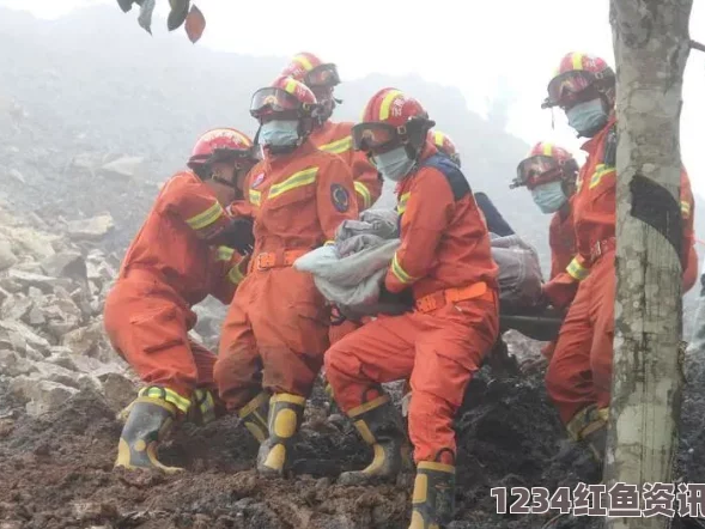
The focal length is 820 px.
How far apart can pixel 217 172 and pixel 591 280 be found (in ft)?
7.93

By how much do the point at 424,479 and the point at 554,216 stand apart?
9.19 feet

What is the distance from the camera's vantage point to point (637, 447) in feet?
8.26

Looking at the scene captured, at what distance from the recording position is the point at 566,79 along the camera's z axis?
184 inches

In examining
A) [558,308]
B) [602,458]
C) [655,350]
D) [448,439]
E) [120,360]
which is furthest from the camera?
[120,360]

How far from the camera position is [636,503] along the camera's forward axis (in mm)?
2488

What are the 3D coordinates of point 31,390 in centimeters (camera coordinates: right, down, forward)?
(-225, 89, 572)

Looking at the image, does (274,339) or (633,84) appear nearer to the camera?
(633,84)

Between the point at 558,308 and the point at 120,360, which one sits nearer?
the point at 558,308

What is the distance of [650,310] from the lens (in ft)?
8.25

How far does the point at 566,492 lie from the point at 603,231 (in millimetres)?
1410

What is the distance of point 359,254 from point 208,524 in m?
1.49

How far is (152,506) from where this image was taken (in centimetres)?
342

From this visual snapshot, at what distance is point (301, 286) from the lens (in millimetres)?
4475

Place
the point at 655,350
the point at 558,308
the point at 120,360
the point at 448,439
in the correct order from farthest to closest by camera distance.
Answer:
the point at 120,360
the point at 558,308
the point at 448,439
the point at 655,350

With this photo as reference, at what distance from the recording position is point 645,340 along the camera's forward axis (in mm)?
2511

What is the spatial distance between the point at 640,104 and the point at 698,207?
34.4 m

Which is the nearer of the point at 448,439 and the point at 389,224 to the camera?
the point at 448,439

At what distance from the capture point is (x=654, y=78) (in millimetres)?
2529

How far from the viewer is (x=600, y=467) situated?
4.05 metres

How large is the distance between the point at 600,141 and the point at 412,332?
1553mm

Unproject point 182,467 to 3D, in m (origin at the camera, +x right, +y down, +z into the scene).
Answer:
(-0.95, 1.14, 4.58)

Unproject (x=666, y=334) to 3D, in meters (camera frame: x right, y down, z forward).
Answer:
(0.96, 0.21, 2.51)
